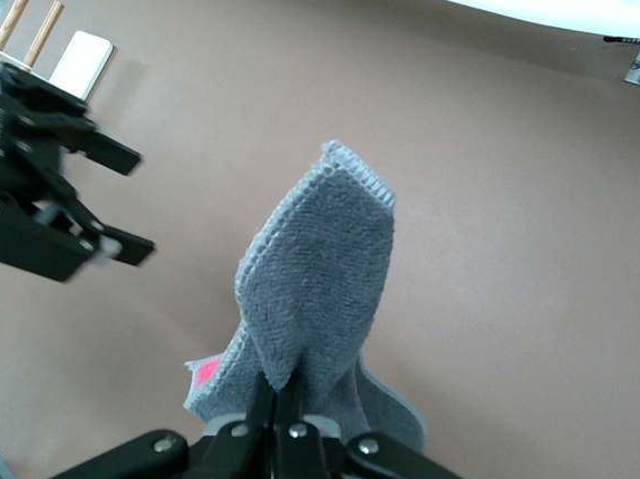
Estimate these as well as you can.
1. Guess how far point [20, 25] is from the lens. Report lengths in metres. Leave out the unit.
0.921
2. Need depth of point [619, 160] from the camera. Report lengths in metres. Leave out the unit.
0.479
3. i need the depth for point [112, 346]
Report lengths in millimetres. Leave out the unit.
649
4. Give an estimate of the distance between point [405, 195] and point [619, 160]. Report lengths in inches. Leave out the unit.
9.3
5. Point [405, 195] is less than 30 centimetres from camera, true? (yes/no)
no
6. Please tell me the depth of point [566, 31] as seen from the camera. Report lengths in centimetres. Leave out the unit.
53.0
